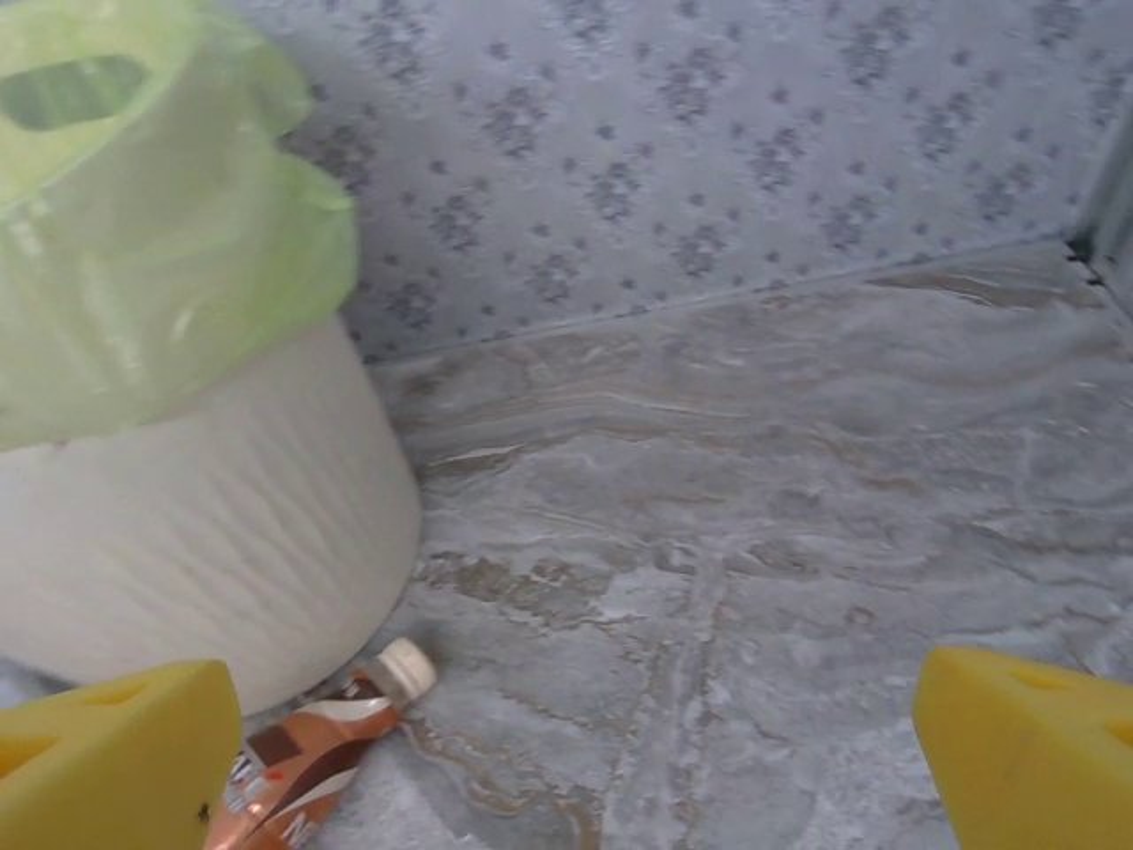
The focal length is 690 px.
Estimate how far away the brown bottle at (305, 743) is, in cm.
34.1
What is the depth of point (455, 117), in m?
0.45
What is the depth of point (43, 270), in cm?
18.9
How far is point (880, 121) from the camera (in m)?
0.47
